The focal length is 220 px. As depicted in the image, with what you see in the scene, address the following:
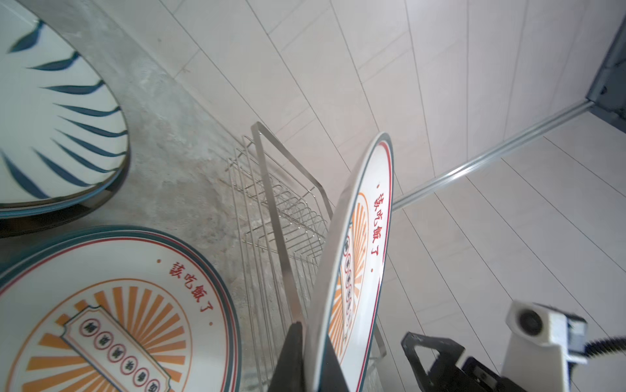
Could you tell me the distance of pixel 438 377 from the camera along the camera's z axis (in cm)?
24.0

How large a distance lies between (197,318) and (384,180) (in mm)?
224

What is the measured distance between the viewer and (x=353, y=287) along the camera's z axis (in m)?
0.18

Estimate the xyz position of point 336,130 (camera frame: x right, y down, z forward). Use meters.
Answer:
(0.099, -0.215, 0.640)

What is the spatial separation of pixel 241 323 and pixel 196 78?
18.51 inches

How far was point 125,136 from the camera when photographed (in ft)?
0.77

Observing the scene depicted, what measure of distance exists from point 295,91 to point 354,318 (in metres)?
0.51

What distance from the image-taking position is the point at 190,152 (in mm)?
376

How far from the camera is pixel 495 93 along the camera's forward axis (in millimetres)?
645

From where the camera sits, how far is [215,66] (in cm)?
46.6

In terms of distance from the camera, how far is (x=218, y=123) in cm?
50.9

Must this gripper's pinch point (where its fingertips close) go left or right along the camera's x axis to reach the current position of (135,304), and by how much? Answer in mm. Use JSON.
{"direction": "left", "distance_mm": 143}

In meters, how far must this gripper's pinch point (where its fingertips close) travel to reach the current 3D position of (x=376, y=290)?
0.15

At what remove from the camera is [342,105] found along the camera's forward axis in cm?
58.5

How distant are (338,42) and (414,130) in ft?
1.20

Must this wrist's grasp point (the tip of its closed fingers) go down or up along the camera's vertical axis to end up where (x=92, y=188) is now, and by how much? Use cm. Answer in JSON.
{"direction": "up", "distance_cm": 6.8}

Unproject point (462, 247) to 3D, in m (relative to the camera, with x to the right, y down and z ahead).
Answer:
(0.559, 0.125, 0.760)

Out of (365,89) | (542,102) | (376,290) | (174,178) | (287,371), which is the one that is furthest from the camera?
(542,102)

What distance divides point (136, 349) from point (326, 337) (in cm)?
18.5

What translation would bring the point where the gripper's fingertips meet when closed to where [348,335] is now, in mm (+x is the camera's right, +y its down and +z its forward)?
(38, 44, 82)

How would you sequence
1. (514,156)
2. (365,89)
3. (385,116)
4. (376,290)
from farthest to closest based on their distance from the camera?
(514,156), (385,116), (365,89), (376,290)

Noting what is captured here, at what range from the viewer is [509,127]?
2.494 feet

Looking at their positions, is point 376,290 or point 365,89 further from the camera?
point 365,89

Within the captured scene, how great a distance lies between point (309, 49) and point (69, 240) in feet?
1.66

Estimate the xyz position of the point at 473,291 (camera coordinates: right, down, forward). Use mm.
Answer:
(546, 244, 693)

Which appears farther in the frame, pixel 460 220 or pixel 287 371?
pixel 460 220

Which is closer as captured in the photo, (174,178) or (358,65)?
(174,178)
